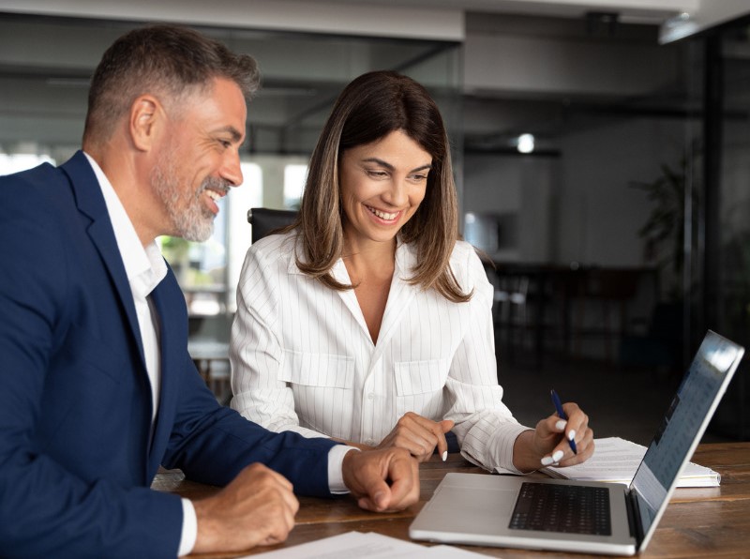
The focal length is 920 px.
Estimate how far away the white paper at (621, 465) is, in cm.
160.3
